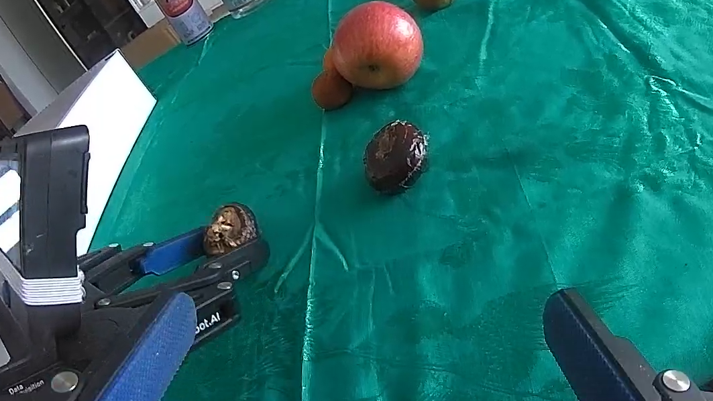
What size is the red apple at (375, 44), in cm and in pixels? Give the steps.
Actual size ≈ 6.3 cm
Edges: (335, 34), (421, 56)
Size in pixels = √((421 − 335)² + (56 − 34)²) = 89 px
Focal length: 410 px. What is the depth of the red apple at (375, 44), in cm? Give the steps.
Depth = focal length × actual size ÷ size in pixels = 410 × 6.3 ÷ 89 = 29.0 cm
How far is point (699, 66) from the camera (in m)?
0.198
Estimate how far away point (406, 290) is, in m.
0.190
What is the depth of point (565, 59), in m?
0.254
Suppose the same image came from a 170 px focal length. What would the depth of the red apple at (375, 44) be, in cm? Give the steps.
Depth = focal length × actual size ÷ size in pixels = 170 × 6.3 ÷ 89 = 12.0 cm
